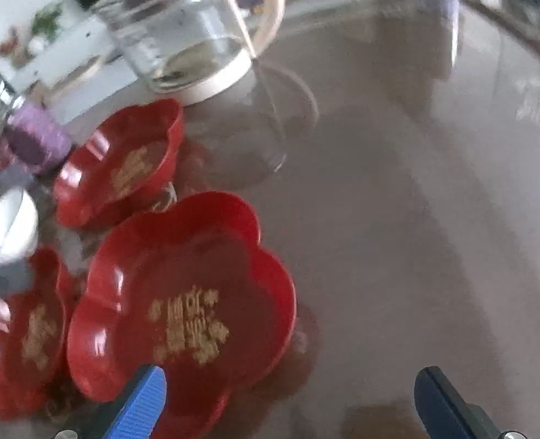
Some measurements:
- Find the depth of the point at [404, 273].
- 21.7 centimeters
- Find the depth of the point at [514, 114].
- 26.6 centimeters
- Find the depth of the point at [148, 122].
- 38.1 centimeters
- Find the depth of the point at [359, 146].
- 29.3 centimeters
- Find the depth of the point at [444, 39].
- 36.5 centimeters
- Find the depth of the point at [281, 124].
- 34.0 centimeters
